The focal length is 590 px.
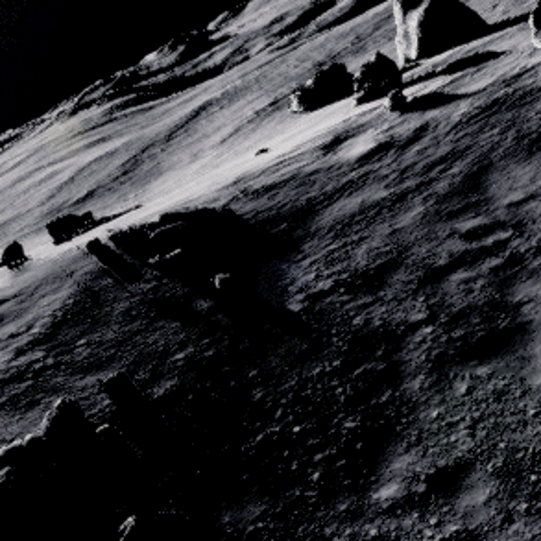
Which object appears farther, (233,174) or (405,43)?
(405,43)

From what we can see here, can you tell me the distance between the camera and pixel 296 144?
23.1 meters

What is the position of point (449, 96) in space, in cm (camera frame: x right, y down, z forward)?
(559, -569, 1991)

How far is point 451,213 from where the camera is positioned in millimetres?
12859

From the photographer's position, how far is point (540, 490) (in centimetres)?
738

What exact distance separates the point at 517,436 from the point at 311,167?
12.1 metres

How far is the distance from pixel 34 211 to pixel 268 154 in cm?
5400

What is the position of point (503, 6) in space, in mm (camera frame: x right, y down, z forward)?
(17941, -21110, 48794)

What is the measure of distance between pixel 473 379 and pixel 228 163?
91.6 feet

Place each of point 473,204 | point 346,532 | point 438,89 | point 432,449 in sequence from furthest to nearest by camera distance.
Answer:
point 438,89
point 473,204
point 432,449
point 346,532

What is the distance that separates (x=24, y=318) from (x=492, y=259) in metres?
10.8

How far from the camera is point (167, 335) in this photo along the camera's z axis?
1206cm

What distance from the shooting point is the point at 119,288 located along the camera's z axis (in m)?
14.6

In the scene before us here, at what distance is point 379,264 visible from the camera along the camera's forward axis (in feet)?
39.5

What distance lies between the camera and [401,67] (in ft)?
144

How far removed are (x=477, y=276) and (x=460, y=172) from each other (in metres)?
4.23

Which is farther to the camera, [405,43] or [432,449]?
[405,43]

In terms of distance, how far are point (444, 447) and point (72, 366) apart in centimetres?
718

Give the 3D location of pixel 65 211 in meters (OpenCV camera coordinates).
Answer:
(-22.50, -6.46, 61.45)

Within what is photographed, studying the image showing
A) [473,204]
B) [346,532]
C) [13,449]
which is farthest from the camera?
[473,204]

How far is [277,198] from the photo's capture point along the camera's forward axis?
56.2ft

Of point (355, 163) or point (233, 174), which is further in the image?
point (233, 174)

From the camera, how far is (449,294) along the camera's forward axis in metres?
10.6
